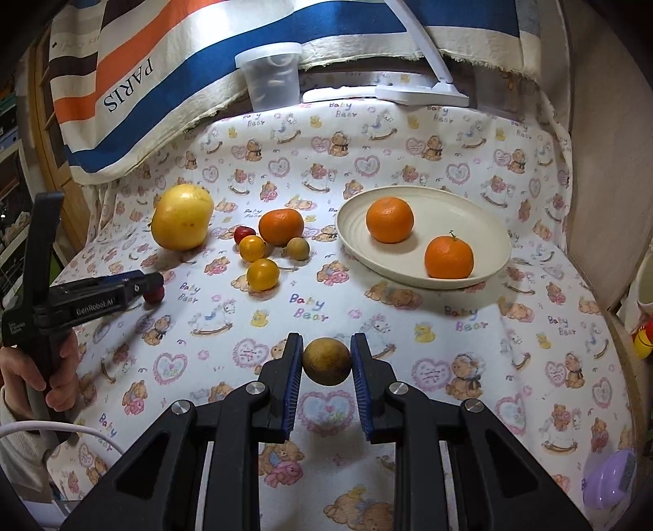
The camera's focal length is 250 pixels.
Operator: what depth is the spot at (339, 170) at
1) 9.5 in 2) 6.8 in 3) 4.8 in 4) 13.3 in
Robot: 4
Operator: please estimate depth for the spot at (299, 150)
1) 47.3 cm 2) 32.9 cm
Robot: 2
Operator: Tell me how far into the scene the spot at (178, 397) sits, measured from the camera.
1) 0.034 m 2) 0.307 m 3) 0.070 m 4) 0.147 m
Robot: 4
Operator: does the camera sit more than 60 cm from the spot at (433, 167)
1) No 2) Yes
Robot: 1
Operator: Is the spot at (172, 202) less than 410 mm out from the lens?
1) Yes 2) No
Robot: 1
